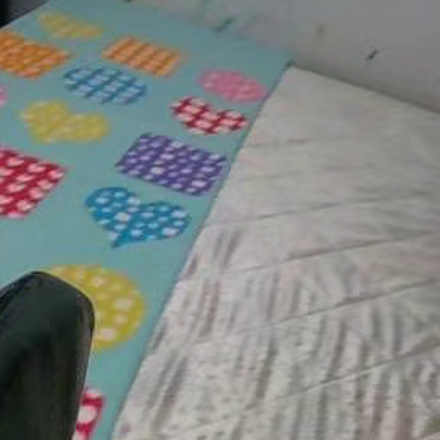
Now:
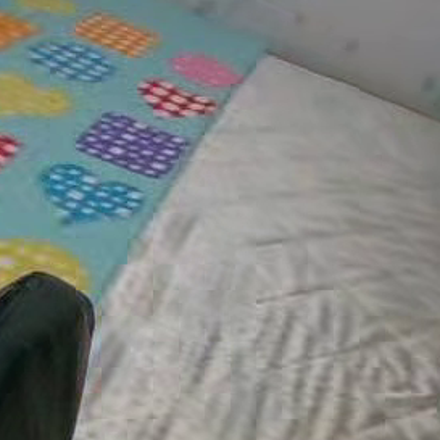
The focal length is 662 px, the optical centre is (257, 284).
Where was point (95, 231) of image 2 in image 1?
[145, 251]
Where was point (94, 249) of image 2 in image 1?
[146, 269]
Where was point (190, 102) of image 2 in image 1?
[222, 118]
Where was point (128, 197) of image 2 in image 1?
[173, 216]
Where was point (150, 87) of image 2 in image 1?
[182, 106]
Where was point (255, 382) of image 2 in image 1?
[315, 394]
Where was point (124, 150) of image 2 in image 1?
[164, 170]
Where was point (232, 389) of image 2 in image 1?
[295, 401]
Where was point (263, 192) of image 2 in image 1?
[302, 204]
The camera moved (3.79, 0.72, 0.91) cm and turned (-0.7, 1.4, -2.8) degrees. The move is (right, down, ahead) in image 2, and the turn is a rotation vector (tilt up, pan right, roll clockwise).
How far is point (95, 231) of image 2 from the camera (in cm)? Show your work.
Same point in image 1: (145, 251)
Lens distortion: small
Without the rotation = (145, 251) rotated by (0.7, -1.4, 2.8) degrees = (130, 237)
Parallax in x = 130 − 95 = 35 px
Pixels from centre = 130 − 257 = -127 px
Depth = (focal length × move right − pixels from centre × move ahead) / parallax = (662 × 3.79 − (-127) × 0.91) / 35 = (2508.98 − (-115.57)) / 35 = 2624.55 / 35 = 75.0 cm
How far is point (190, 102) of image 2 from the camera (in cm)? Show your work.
Same point in image 1: (222, 118)
Lens distortion: small
Without the rotation = (222, 118) rotated by (0.7, -1.4, 2.8) degrees = (214, 107)
Parallax in x = 214 − 190 = 24 px
Pixels from centre = 214 − 257 = -43 px
Depth = (focal length × move right − pixels from centre × move ahead) / parallax = (662 × 3.79 − (-43) × 0.91) / 24 = (2508.98 − (-39.13)) / 24 = 2548.11 / 24 = 106.2 cm
